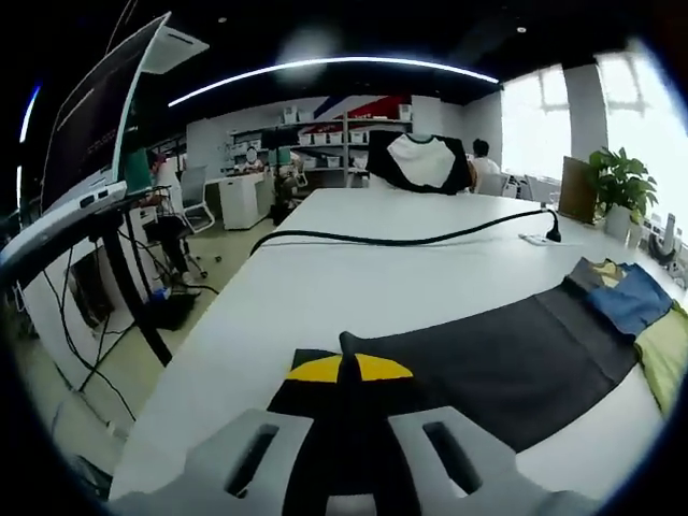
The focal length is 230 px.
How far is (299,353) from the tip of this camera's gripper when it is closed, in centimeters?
3.1

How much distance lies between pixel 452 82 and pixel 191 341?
5.385 metres

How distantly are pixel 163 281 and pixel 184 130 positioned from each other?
5.764m

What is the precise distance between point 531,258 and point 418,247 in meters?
0.173

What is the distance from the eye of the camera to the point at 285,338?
13.8cm

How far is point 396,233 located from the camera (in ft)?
1.095

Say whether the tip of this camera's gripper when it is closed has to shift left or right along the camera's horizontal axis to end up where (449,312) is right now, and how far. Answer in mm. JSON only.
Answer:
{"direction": "right", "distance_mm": 79}

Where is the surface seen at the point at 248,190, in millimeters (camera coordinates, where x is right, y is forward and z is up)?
(-1460, 2873, 906)

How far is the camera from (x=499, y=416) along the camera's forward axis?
73 mm

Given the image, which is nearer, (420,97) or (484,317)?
(484,317)

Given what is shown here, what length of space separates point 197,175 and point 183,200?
0.877 ft

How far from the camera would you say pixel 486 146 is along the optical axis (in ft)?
6.922

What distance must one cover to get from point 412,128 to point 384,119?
647 mm

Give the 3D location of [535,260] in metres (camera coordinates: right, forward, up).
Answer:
(0.257, 0.238, -0.008)

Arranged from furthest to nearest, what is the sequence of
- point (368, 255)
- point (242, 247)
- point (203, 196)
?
point (242, 247), point (203, 196), point (368, 255)

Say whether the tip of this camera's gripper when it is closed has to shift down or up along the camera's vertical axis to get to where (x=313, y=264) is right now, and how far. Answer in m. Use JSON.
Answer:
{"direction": "up", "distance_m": 0.040}

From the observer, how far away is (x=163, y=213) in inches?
51.79

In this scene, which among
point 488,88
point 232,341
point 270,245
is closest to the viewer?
point 232,341

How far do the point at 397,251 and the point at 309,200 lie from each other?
40.8 centimetres

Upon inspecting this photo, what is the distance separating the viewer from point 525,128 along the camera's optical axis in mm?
2402

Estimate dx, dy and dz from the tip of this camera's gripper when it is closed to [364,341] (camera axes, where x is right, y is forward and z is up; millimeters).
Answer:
(11, 11, -4)

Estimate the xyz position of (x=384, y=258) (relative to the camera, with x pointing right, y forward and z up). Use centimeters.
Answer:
(3.7, 25.3, -0.4)

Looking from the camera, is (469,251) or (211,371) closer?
(211,371)

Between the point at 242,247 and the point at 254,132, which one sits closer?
the point at 242,247

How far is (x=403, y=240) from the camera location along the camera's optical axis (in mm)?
288

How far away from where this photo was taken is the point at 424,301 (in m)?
0.174

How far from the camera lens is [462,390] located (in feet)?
0.307
